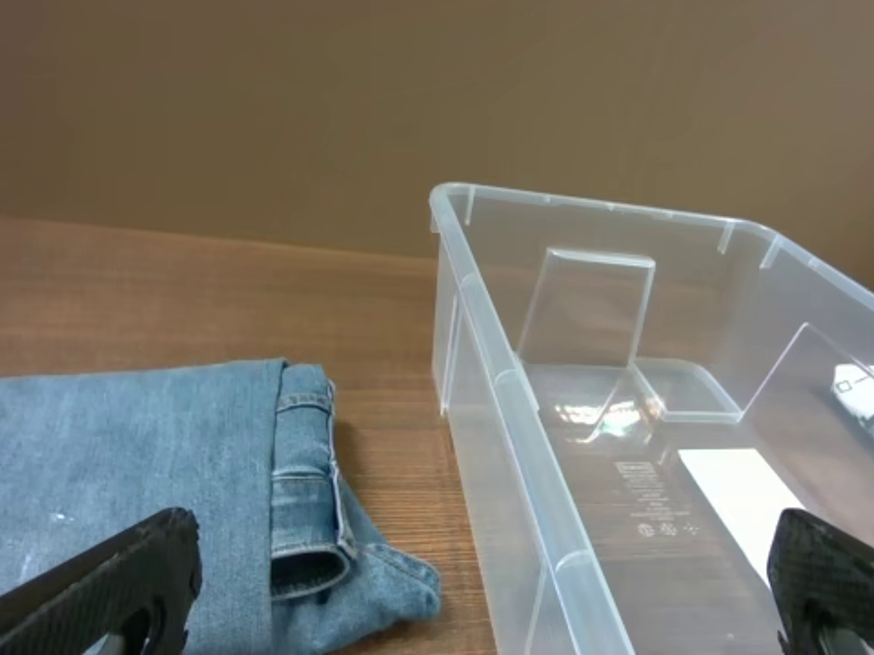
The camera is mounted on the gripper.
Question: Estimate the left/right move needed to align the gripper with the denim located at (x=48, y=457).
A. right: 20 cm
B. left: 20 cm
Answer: B

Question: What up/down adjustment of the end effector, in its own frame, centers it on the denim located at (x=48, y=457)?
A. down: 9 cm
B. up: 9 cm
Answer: A

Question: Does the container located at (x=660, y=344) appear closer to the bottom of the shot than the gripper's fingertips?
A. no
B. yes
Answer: A

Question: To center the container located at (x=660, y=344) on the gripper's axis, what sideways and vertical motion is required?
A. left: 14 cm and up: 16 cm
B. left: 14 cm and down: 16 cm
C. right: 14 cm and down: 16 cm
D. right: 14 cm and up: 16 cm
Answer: C

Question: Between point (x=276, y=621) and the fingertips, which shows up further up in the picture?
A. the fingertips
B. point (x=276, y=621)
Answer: A

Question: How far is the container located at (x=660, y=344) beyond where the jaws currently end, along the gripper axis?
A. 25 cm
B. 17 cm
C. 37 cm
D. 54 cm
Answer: C

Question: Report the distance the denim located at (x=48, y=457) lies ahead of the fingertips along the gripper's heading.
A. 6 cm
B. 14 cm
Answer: B

